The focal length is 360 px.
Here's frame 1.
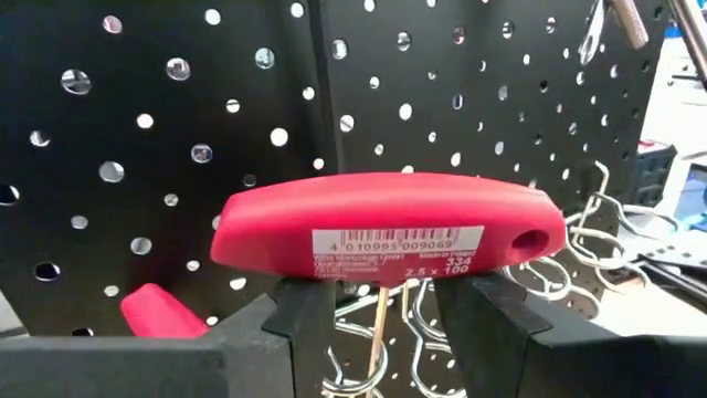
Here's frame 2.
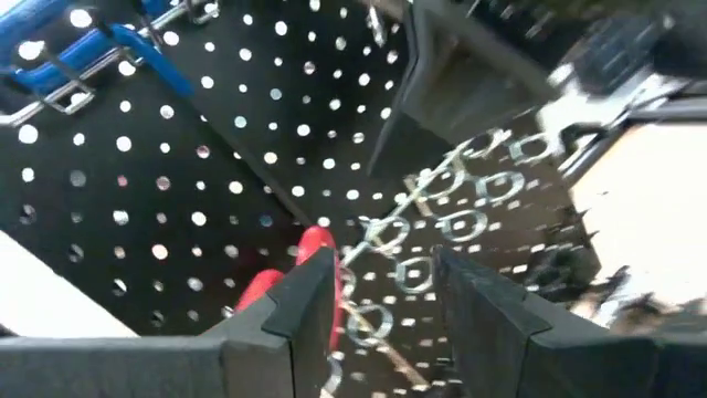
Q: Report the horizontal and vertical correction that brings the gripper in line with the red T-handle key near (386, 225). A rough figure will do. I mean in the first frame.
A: 0 cm to the left, 2 cm up.
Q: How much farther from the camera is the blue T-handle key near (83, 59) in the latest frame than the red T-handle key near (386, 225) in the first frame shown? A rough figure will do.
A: 7 cm.
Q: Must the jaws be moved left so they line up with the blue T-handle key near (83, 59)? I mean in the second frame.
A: Yes.
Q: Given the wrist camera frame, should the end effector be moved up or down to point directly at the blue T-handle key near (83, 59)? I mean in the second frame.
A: Up.
